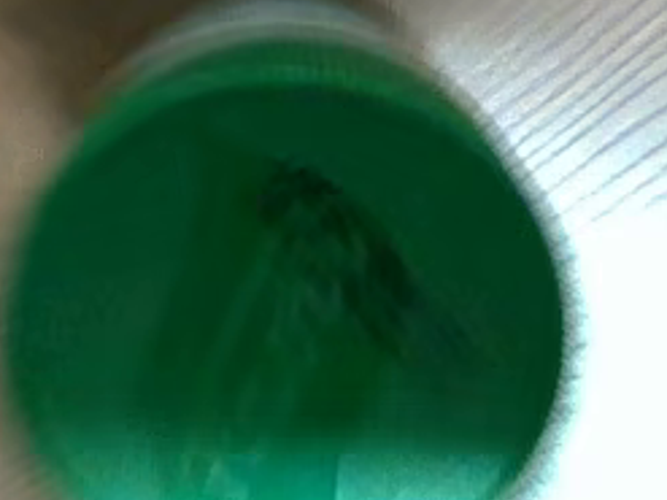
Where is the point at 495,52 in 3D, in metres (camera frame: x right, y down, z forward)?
(0.030, -0.037, 0.165)

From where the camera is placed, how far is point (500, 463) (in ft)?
0.327

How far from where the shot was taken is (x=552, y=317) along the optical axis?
0.095 m

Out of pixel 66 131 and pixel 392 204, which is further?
pixel 66 131

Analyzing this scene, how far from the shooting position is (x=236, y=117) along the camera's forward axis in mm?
86

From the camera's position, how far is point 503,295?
9.4 centimetres

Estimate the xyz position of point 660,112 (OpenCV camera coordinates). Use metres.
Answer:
(0.062, -0.027, 0.172)

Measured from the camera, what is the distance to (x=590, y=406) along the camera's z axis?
0.642ft

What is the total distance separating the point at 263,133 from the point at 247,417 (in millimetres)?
31

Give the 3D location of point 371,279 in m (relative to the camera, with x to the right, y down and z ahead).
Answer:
(0.004, 0.003, 0.092)

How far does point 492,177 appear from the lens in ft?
0.297

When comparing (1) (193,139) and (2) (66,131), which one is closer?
(1) (193,139)

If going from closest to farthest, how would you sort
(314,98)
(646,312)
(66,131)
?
(314,98) → (66,131) → (646,312)

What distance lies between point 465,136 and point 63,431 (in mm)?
53

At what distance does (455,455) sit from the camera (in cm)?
9.9

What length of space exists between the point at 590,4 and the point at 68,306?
11.6 cm

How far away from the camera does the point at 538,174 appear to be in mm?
175

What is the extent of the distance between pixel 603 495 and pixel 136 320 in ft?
0.477

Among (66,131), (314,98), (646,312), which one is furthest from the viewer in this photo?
(646,312)

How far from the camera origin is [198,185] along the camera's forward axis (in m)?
0.088

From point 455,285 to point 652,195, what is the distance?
0.100 m

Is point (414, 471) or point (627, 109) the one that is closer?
point (414, 471)

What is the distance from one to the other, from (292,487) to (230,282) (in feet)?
0.081
